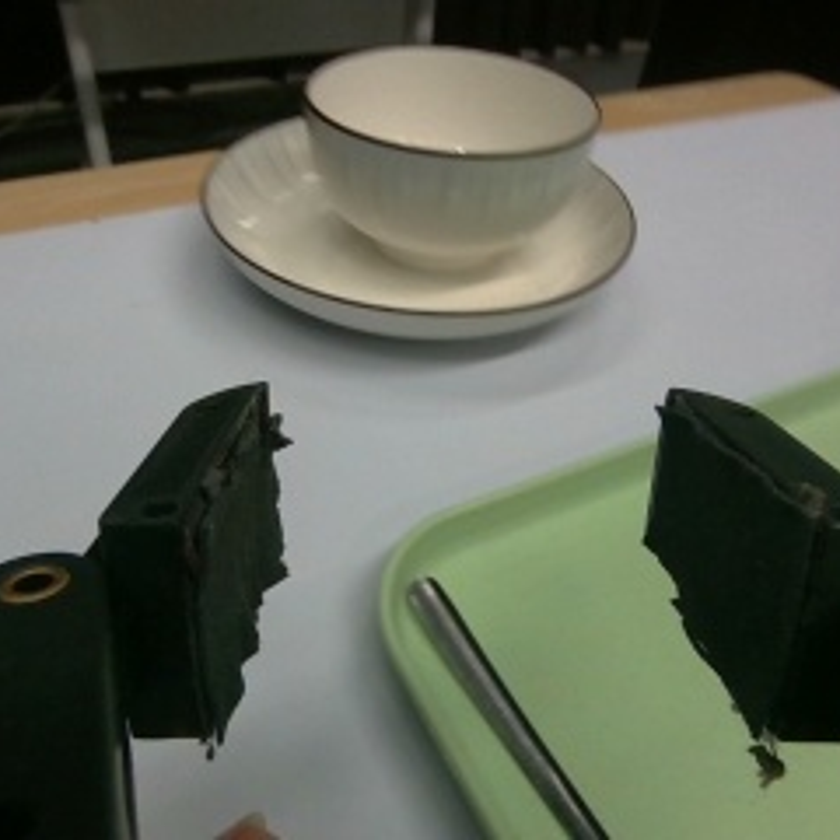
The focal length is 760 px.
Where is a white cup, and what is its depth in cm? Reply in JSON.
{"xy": [449, 131], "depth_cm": 34.1}
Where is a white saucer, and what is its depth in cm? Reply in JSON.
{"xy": [316, 264], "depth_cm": 32.1}
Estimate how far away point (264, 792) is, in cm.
17.1
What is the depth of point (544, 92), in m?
0.322
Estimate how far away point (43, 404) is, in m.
0.260
